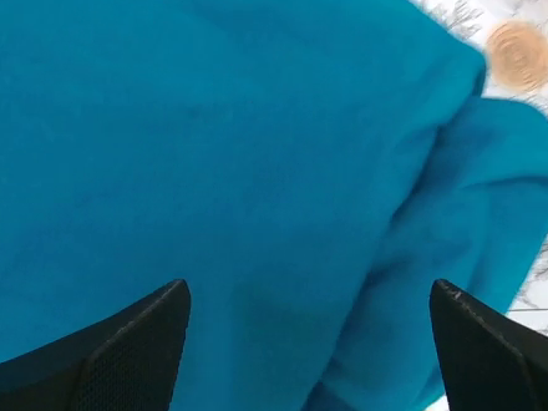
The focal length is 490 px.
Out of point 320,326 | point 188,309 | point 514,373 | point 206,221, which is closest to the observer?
point 514,373

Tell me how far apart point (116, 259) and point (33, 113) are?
0.075 m

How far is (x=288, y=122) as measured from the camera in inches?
8.55

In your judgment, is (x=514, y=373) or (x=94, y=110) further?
(x=94, y=110)

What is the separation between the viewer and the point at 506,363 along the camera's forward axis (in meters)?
0.087

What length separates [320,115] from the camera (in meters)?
0.215

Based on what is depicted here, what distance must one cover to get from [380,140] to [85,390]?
154 millimetres

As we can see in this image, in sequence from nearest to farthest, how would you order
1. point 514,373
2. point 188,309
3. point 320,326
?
point 514,373 < point 188,309 < point 320,326

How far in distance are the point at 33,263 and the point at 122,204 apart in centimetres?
4.6

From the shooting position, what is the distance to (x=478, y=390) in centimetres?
10.1

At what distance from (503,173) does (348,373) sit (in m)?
0.099

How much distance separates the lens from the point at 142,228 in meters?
0.221

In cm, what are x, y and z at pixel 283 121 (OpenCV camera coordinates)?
(0.4, -3.7, 21.8)

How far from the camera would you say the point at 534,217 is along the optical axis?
193mm

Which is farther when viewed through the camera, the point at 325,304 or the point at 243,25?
the point at 243,25

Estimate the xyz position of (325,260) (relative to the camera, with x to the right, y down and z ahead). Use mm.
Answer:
(21, 23, 200)

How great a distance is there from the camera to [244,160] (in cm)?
21.8

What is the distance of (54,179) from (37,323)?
2.49 inches

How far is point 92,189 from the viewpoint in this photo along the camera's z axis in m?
0.225

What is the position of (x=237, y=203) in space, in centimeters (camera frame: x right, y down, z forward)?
(-1.6, -0.1, 21.5)

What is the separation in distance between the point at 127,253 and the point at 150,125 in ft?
0.190

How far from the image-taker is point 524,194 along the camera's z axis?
191 mm

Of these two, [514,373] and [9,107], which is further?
[9,107]
